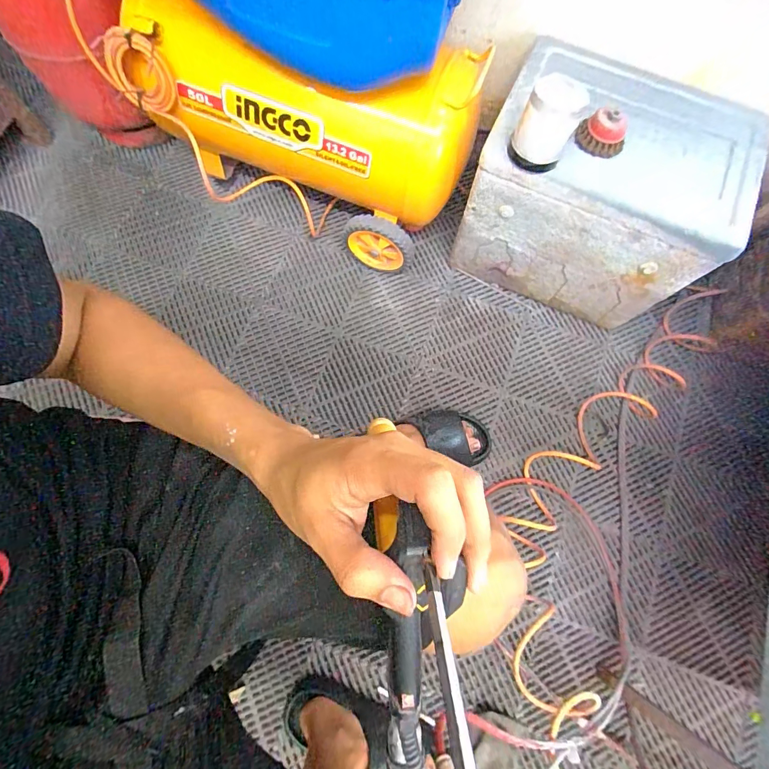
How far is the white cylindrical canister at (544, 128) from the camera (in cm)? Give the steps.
Endpoints: (575, 79), (522, 166)
Actual span ≈ 15.2 cm
Apparent span = sqrt((575 - 522)^2 + (166 - 79)^2) = 102 px
Focal length ≈ 380 px
Distance from the camera = focal length * actual span / apparent span = 380 * 15.2 / 102 = 56.6 cm
